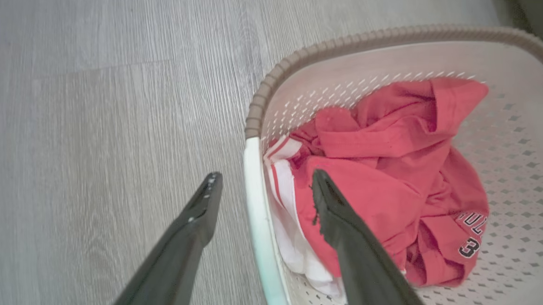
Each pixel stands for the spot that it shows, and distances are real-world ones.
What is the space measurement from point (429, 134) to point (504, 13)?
1.363ft

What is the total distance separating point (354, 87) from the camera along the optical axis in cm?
22.5

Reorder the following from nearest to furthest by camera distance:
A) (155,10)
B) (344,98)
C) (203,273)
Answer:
1. (344,98)
2. (203,273)
3. (155,10)

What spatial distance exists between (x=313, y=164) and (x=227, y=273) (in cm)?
16.4

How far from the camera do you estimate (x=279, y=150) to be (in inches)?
9.06

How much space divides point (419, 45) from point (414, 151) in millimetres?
113

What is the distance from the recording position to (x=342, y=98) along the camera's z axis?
234 mm

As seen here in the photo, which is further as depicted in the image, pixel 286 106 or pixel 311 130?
pixel 311 130

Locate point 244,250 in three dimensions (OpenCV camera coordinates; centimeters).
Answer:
(-3.2, 11.8, 27.2)

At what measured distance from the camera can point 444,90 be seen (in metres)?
0.215

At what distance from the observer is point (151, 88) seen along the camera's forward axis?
29.5cm

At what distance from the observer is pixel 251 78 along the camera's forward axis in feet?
1.026

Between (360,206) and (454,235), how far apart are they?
0.116m

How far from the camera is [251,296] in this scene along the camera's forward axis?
0.264 meters

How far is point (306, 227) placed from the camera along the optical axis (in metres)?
0.212

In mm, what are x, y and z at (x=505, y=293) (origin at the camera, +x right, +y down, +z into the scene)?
(210, 128, 190)

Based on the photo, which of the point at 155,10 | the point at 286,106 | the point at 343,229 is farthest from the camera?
the point at 155,10

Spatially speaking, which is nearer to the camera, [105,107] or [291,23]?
[105,107]

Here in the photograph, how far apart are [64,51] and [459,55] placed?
1.518ft

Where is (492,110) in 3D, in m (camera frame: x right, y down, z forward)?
(0.240, -0.046, 0.234)

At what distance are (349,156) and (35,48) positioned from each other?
1.401ft

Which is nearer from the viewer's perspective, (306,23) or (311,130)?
(311,130)

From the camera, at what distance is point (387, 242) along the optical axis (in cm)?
22.9
